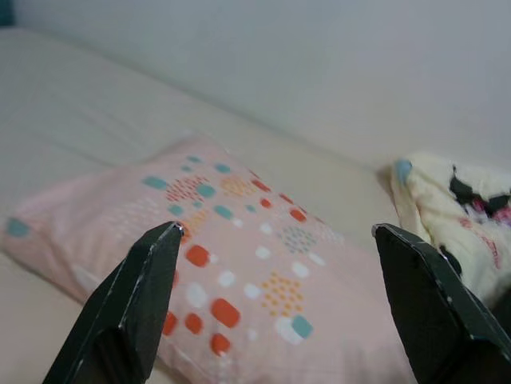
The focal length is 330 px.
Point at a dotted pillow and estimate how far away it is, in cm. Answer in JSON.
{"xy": [240, 265], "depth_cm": 41.8}
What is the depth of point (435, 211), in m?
0.867
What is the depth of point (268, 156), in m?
0.885
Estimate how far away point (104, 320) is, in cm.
6.7
